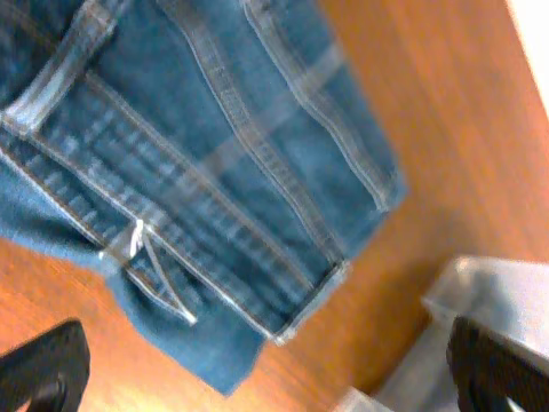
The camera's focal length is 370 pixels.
Measured along the approach axis, the fingertips are short of the garment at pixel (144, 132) by 105 millimeters.
To point right at the garment, I need to shift 60 millimeters to the left and 26 millimeters up.
